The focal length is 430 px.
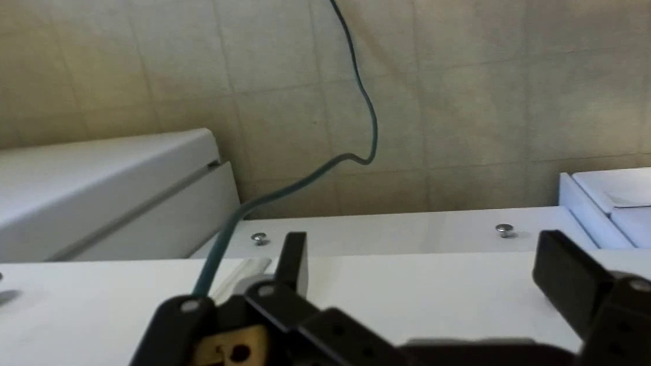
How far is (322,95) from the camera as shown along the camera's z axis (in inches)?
40.32

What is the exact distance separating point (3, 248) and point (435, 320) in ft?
1.760

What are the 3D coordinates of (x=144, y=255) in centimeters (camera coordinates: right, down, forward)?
(-30.9, 12.5, 74.3)

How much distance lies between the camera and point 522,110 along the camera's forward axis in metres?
0.925

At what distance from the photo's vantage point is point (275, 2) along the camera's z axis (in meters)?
0.992

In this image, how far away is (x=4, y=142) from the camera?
1.301 metres

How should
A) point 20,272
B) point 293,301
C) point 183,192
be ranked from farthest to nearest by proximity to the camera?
1. point 183,192
2. point 20,272
3. point 293,301

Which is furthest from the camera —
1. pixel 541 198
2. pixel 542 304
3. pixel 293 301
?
pixel 541 198

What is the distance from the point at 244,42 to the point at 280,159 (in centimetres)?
29.2

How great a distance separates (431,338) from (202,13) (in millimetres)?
1023

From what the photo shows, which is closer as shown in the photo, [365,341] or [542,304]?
[365,341]

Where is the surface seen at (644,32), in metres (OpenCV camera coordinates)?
(0.634, -0.300, 0.829)

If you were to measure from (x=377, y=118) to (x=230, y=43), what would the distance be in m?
0.397

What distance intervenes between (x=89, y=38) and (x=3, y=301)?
100.8 cm

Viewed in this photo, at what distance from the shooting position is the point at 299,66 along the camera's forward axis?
3.344ft

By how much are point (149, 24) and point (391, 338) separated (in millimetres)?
1092

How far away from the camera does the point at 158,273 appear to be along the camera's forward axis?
1.073ft

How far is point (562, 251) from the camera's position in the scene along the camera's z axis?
0.137 metres

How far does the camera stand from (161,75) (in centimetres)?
111.7

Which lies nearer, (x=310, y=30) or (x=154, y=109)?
(x=310, y=30)

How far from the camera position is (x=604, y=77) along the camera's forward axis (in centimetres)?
86.8

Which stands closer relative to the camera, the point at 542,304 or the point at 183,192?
the point at 542,304

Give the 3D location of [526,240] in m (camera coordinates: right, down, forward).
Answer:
(0.356, 0.102, 0.739)
